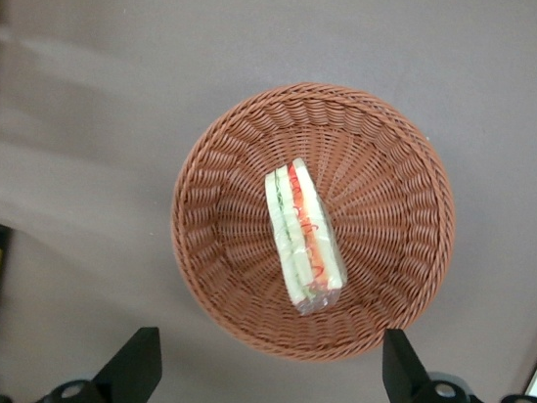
the basket breadth (inches) = 11.4
depth reading for the basket (inches) = 16.4
